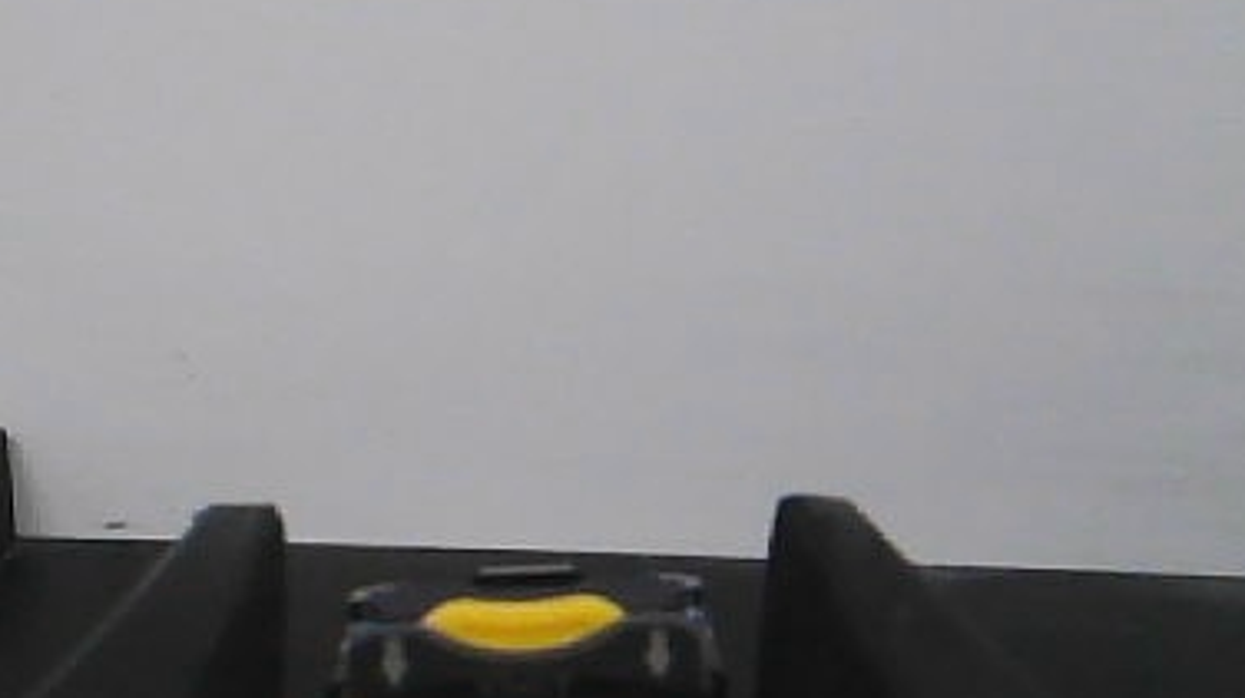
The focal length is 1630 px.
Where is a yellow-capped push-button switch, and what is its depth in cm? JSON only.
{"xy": [567, 616], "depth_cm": 10.9}
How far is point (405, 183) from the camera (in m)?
0.905
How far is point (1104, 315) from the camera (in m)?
0.910
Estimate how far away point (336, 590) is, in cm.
90.6
